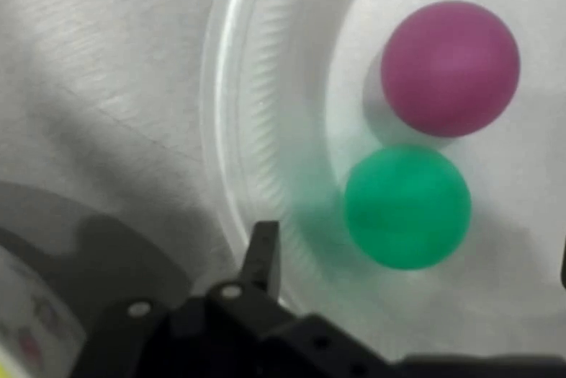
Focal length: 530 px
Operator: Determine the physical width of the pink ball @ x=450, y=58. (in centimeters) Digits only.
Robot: 4.0
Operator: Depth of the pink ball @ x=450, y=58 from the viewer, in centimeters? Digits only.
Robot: 14.8
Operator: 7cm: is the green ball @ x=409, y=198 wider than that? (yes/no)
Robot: no
